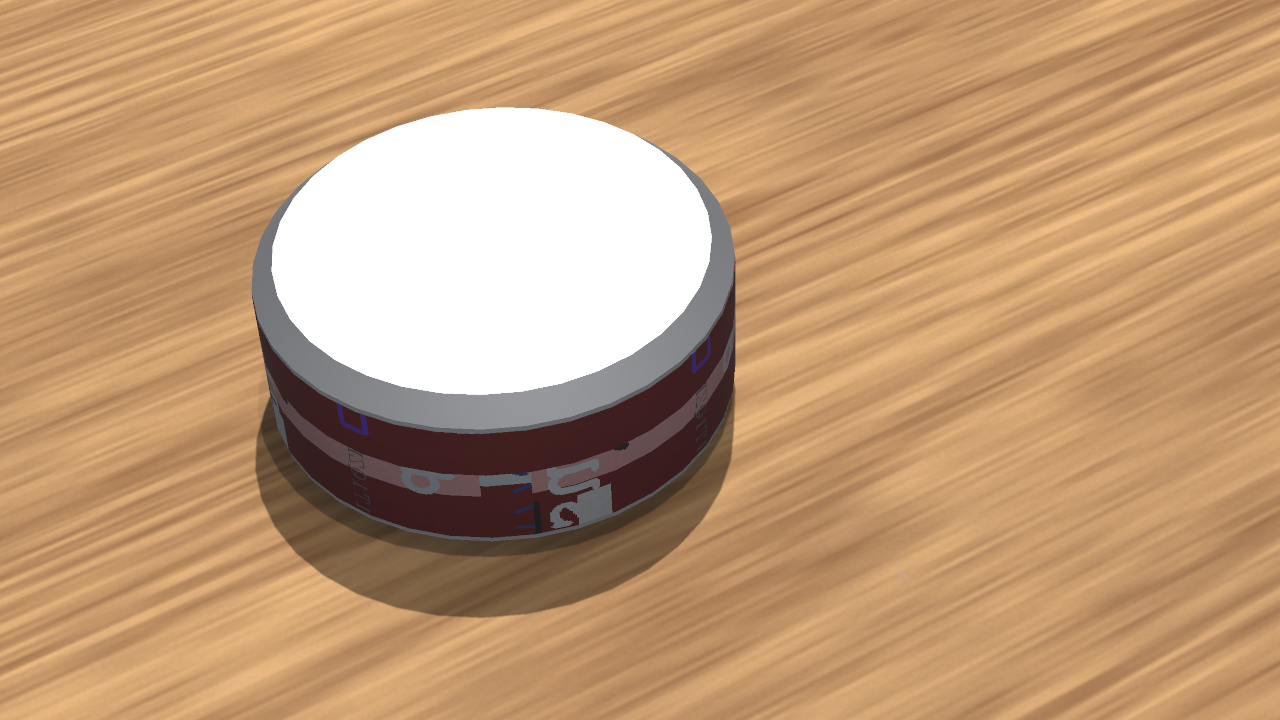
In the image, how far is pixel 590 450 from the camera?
0.403m

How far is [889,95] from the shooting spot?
508 mm

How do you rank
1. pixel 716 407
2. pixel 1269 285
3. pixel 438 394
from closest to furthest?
1. pixel 438 394
2. pixel 716 407
3. pixel 1269 285

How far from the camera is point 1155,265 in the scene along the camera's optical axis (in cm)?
46.6

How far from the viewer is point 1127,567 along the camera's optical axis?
41.0 cm

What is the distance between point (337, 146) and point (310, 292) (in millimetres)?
92

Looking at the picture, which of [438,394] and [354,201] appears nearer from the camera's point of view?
[438,394]

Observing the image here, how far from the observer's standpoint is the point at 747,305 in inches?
18.16

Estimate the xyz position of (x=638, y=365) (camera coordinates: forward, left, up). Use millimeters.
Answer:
(401, 0, -1)

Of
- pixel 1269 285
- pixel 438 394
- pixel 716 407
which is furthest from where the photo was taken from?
pixel 1269 285

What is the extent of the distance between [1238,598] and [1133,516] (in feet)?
0.079

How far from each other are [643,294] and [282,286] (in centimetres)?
6.2

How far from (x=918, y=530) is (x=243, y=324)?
136 mm

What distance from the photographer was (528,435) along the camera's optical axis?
397mm

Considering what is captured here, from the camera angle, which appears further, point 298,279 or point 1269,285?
point 1269,285

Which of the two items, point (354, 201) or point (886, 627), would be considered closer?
point (886, 627)

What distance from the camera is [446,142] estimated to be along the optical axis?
444 millimetres

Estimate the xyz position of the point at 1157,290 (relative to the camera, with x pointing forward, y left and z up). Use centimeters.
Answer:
(46.1, -9.9, 1.3)

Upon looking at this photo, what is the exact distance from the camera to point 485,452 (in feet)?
1.307

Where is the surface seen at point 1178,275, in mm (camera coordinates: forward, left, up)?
(464, -103, 16)

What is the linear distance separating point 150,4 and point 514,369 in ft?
0.606

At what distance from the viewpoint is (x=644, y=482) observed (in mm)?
416

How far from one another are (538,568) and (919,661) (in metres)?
0.067
